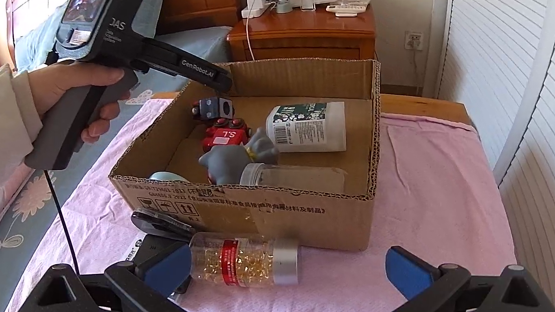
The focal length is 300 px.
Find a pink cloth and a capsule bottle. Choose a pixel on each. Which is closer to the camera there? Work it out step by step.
Pink cloth: at (442, 190), depth ~ 30.1 cm
Capsule bottle: at (245, 259), depth ~ 23.1 cm
Compare the depths: 23.1 < 30.1
Closer to the camera: capsule bottle
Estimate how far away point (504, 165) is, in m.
0.554
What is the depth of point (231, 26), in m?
1.041
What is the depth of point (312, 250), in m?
0.273
